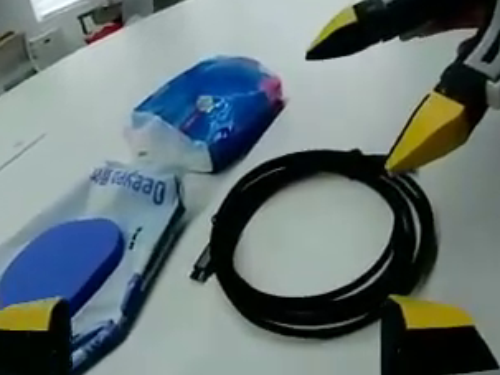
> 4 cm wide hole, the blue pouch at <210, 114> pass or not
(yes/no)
no
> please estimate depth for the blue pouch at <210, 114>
30 cm
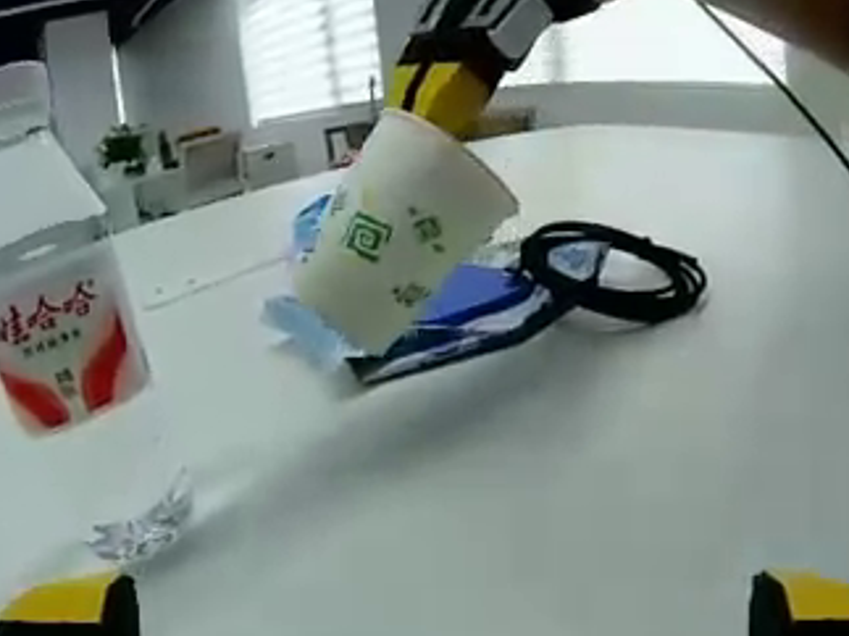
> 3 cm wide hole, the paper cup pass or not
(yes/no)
no
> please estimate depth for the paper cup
20 cm
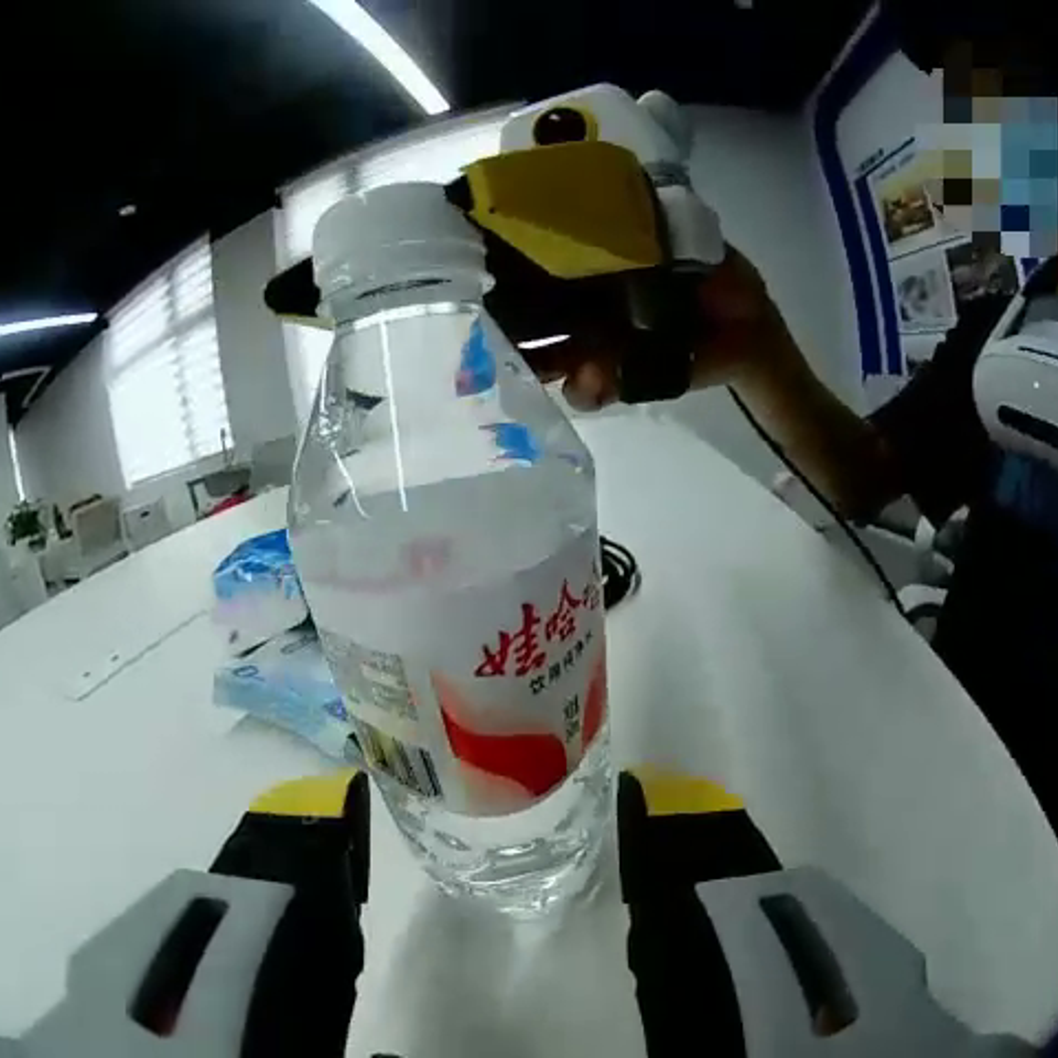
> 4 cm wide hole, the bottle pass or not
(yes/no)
no
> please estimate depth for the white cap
6 cm
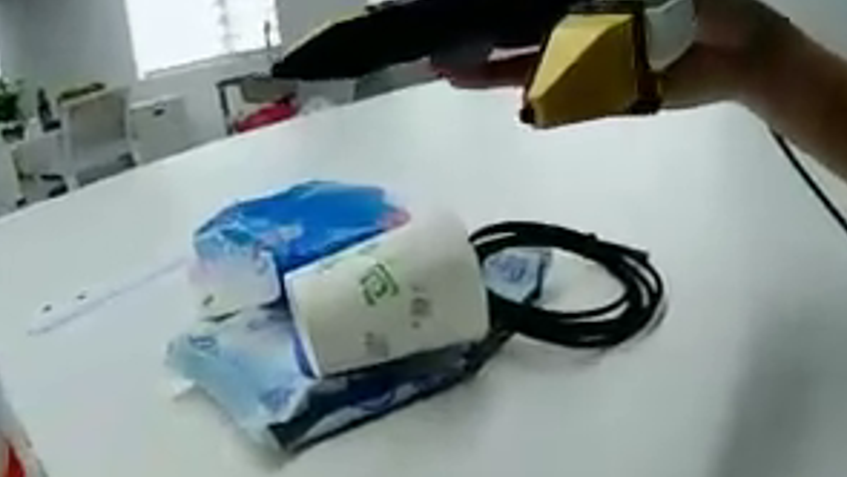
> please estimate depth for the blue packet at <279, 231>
39 cm
